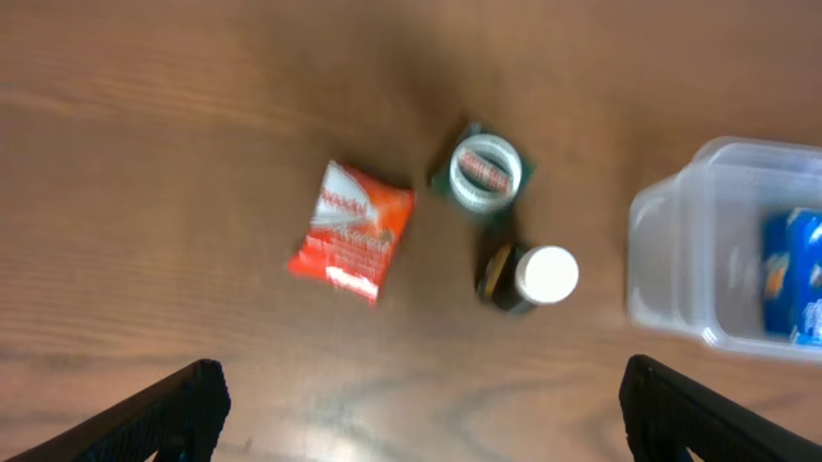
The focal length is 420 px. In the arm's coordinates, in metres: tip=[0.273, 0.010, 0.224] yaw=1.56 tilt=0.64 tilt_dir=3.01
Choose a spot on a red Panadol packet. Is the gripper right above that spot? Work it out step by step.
Red Panadol packet: pixel (364, 209)
Going straight down, the gripper lands at: (384, 329)
Gap right in the image ≈ -0.017 m
Gap up in the image ≈ 0.087 m
Image right, in the arm's axes = (cos(yaw), sin(yaw)) = (cos(1.56), sin(1.56)) = (0.011, 1.000)
Image up, in the arm's axes = (-sin(yaw), cos(yaw)) = (-1.000, 0.011)
Move = gap right × image right + gap up × image up = -0.017 × (0.011, 1.000) + 0.087 × (-1.000, 0.011) = (-0.087, -0.016) m
Goal = tip + move = (0.273, 0.010) + (-0.087, -0.016) = (0.186, -0.006) m
Length of the move = √((-0.087)² + (-0.016)²) = 0.088 m
Lined up (within 0.02 m)? 0.088 ≥ 0.02, so no
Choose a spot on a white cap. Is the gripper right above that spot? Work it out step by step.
White cap: pixel (546, 276)
Going straight down, the gripper lands at: (384, 329)
Gap right in the image ≈ 0.087 m
Gap up in the image ≈ 0.034 m
Image right, in the arm's axes = (cos(yaw), sin(yaw)) = (cos(1.56), sin(1.56)) = (0.011, 1.000)
Image up, in the arm's axes = (-sin(yaw), cos(yaw)) = (-1.000, 0.011)
Move = gap right × image right + gap up × image up = 0.087 × (0.011, 1.000) + 0.034 × (-1.000, 0.011) = (-0.033, 0.087) m
Goal = tip + move = (0.273, 0.010) + (-0.033, 0.087) = (0.240, 0.097) m
Length of the move = √((-0.033)² + 0.087²) = 0.093 m
Lined up (within 0.02 m)? 0.093 ≥ 0.02, so no
